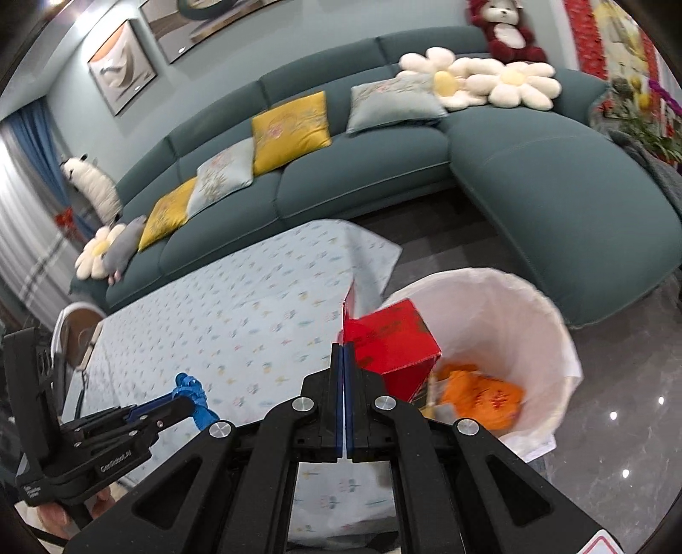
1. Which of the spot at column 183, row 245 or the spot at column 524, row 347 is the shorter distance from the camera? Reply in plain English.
The spot at column 524, row 347, it seems.
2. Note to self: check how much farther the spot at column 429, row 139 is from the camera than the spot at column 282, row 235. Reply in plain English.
About 0.228 m further away.
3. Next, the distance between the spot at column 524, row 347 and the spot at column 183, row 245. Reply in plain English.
~1.275 m
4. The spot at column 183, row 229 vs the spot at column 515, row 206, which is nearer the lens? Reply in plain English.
The spot at column 515, row 206 sits closer.
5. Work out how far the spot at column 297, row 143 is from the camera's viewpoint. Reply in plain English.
Maybe 1.039 m.
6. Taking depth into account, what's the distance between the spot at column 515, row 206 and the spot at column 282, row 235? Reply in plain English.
I'd say 0.557 m.
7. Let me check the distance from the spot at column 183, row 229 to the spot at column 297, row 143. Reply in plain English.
Straight line: 0.685 m.
